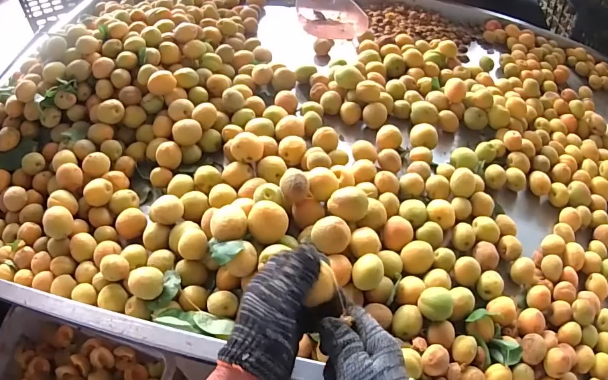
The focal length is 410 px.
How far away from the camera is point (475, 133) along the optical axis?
29.79 inches

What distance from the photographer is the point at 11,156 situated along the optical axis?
1.978 ft

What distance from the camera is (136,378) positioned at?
57.6 centimetres

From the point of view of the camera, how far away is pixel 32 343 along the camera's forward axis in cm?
62.8

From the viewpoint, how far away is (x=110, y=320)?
42.4 cm

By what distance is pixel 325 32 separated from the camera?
0.95 meters

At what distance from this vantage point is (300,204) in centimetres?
55.5
